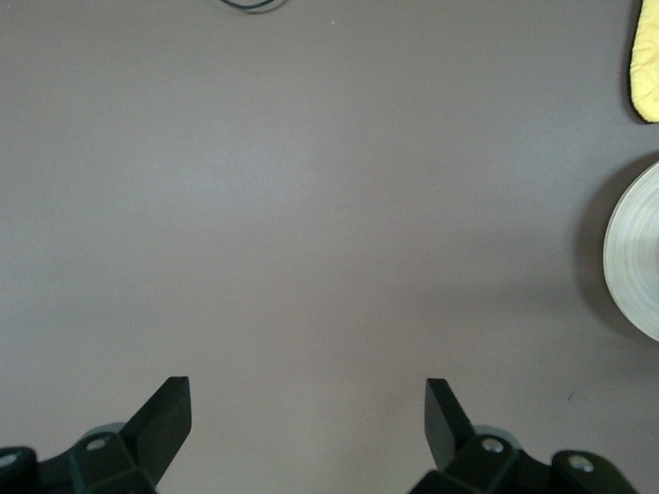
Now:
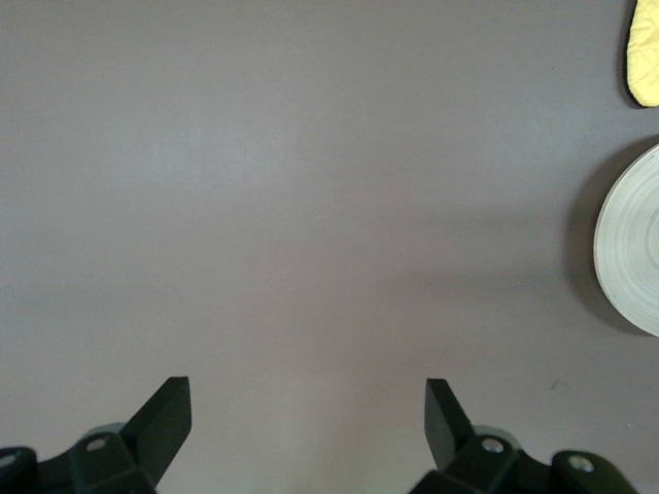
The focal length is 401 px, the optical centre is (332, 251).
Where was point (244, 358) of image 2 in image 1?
[265, 365]
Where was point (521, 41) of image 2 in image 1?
[527, 63]
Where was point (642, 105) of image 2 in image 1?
[647, 121]
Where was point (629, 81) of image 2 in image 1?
[634, 99]
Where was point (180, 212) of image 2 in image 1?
[207, 227]
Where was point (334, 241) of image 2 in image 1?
[351, 253]
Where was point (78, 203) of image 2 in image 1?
[115, 219]
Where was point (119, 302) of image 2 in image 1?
[150, 311]
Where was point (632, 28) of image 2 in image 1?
[634, 49]
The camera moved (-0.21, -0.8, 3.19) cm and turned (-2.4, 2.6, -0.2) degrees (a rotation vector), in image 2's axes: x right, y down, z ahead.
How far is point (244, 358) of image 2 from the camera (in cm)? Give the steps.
Match in image 1: (265, 365)
Lens distortion: small
With the camera's turn undone = (265, 365) rotated by (2.4, -2.6, 0.2) degrees = (247, 348)
Parallax in y = 348 - 358 = -10 px
Pixels from centre = 348 - 251 = 97 px
Depth = (focal length * move down - pixels from centre * move ahead) / parallax = (401 * (-0.8) - 97 * 3.19) / (-10) = (-320.8 - 309.43) / (-10) = -630.23 / (-10) = 63.0 cm
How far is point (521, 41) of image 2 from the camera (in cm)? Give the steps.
Match in image 1: (527, 63)
Lens distortion: small
With the camera's turn undone = (527, 63) rotated by (2.4, -2.6, 0.2) degrees = (509, 47)
Parallax in x = 509 - 521 = -12 px
Pixels from centre = 509 - 332 = 177 px
Depth = (focal length * move right - pixels from centre * move ahead) / parallax = (401 * (-0.21) - 177 * 3.19) / (-12) = (-84.21 - 564.63) / (-12) = -648.84 / (-12) = 54.1 cm
